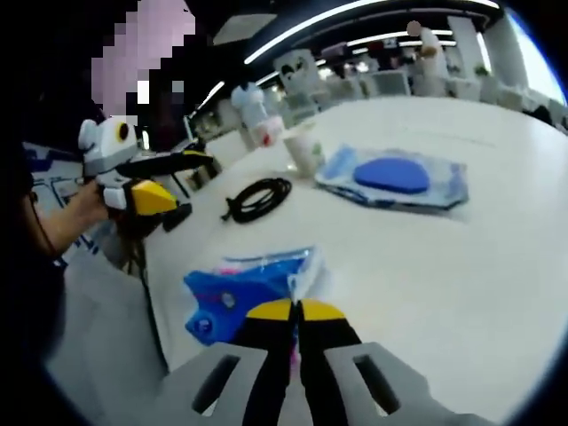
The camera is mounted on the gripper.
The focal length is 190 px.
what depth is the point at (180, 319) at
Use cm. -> Estimated at 17.7 centimeters.
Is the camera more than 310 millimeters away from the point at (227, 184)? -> yes
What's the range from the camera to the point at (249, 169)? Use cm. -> The depth is 49.4 centimeters.
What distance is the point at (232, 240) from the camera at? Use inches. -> Roughly 10.3 inches from the viewpoint.
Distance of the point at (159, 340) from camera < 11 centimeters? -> no
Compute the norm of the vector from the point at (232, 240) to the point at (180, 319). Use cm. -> ~13.6 centimeters
